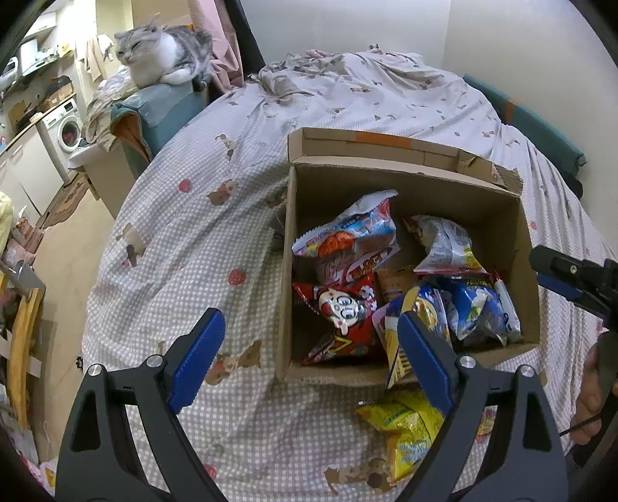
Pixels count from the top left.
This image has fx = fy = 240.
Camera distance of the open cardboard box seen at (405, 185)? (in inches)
8.8
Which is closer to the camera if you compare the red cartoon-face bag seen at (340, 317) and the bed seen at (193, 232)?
red cartoon-face bag
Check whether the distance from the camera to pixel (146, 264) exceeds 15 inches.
No
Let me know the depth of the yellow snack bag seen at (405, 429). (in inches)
5.8
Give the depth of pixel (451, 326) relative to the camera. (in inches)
8.5
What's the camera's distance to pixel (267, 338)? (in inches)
9.4
